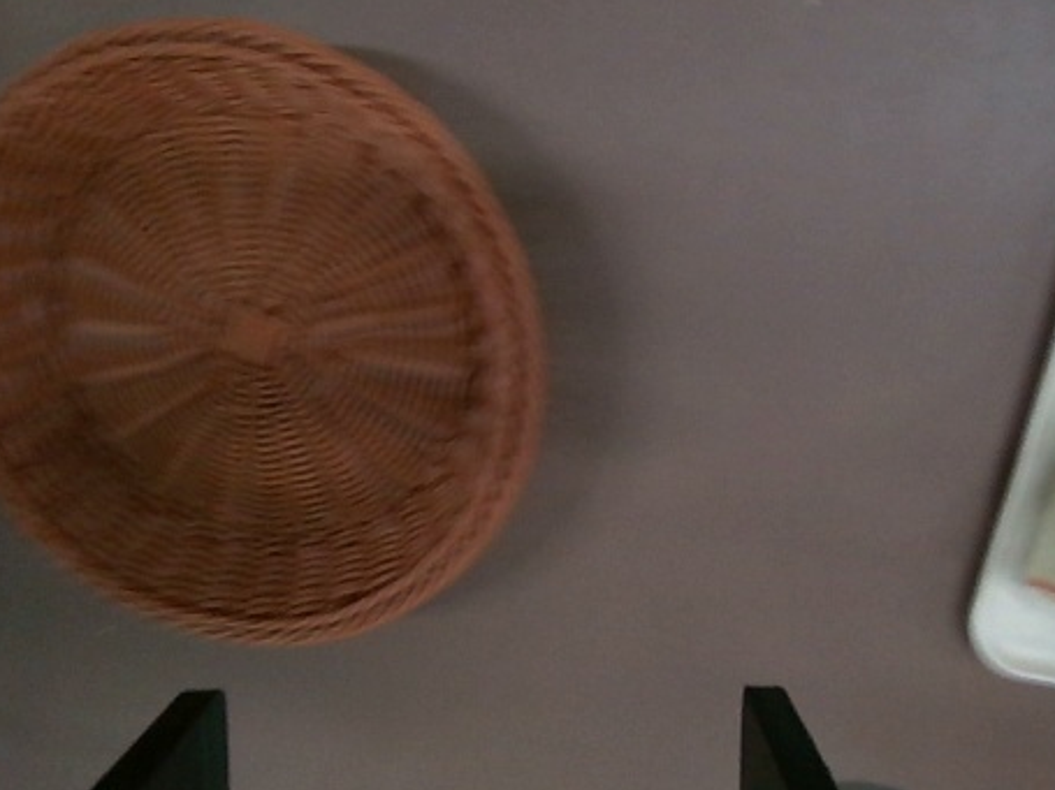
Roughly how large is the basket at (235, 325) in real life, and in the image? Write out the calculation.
True span ≈ 28.7 cm
Edges: (1, 95), (470, 564)
Span in the image = √((470 − 1)² + (564 − 95)²) = 663 px
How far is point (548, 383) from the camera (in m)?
0.455
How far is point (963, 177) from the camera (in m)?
0.418
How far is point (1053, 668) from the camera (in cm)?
46.8
